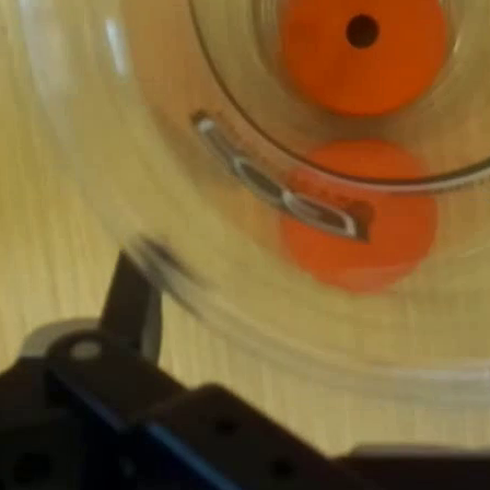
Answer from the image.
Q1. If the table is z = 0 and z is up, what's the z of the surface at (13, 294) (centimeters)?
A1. 0.0 centimetres

